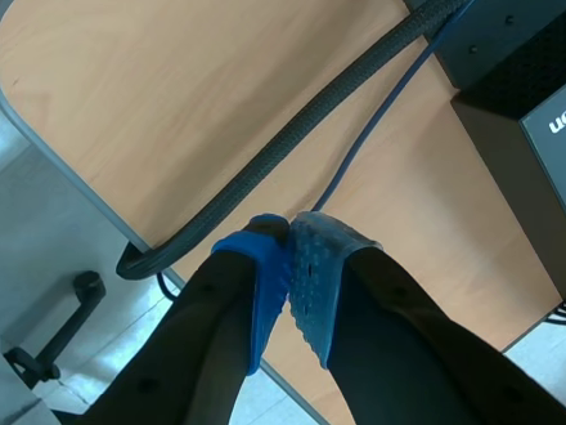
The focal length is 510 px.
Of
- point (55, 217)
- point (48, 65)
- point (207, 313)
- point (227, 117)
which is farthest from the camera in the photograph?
point (55, 217)

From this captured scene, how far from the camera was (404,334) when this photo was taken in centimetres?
8.1

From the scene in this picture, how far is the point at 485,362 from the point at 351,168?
0.301 metres

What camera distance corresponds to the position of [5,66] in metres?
0.292

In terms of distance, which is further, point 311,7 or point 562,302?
point 562,302

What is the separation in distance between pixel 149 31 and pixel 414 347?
0.920 ft

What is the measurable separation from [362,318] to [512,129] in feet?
0.876

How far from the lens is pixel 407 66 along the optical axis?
0.353m

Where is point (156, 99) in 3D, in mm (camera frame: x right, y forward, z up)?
(-81, 319, 72)

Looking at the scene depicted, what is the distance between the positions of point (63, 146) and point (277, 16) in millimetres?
159

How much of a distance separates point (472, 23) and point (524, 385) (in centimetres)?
32.7

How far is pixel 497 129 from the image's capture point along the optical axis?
1.111 feet

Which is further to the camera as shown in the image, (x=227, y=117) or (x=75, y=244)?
(x=75, y=244)

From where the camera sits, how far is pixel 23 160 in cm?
98.0

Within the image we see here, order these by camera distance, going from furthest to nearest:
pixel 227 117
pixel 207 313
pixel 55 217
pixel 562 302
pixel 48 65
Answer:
pixel 55 217 > pixel 562 302 > pixel 227 117 > pixel 48 65 > pixel 207 313

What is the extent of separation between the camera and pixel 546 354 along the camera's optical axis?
5.097ft

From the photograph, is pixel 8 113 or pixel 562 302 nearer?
pixel 8 113

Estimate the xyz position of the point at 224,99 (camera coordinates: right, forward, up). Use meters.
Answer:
(-0.039, 0.330, 0.074)

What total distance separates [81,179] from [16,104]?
61 mm

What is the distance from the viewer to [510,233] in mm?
421

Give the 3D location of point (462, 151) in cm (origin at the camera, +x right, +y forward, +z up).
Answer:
(13.2, 38.6, 4.5)

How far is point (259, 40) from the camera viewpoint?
0.323m

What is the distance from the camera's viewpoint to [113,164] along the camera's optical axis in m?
0.327
